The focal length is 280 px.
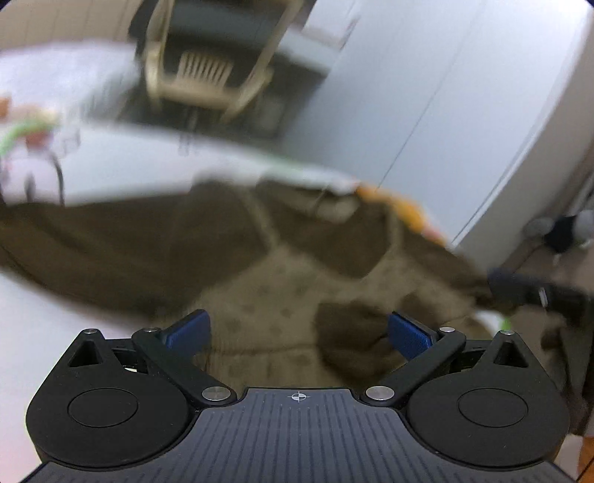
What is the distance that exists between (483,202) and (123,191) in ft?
2.54

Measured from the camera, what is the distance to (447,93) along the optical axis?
0.71 m

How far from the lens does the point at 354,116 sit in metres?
1.15

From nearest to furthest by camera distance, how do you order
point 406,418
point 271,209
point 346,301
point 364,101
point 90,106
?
point 406,418 → point 346,301 → point 271,209 → point 90,106 → point 364,101

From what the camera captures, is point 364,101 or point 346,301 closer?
point 346,301

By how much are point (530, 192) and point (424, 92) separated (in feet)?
1.60

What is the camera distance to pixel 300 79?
161.7 centimetres

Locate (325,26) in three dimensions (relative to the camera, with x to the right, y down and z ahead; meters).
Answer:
(0.144, -1.239, 1.214)

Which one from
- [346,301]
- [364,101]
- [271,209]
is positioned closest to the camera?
[346,301]

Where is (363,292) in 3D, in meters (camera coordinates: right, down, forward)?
(0.050, 0.037, 0.218)

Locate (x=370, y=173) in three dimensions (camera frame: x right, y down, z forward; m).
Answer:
(0.276, -0.288, 1.049)

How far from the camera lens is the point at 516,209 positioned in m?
0.66

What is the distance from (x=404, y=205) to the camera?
1.440 ft

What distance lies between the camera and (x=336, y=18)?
3.849 feet

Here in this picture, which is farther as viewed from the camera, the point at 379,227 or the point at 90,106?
the point at 90,106

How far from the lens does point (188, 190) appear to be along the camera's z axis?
0.744 ft

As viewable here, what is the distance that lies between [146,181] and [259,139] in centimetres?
170.3

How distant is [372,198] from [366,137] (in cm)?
85.1

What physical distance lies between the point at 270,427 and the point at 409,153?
38.28 inches

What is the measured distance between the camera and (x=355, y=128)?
45.13 inches

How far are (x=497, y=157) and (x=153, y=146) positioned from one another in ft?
2.52

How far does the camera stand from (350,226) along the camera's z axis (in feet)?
0.93

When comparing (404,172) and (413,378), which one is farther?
(404,172)
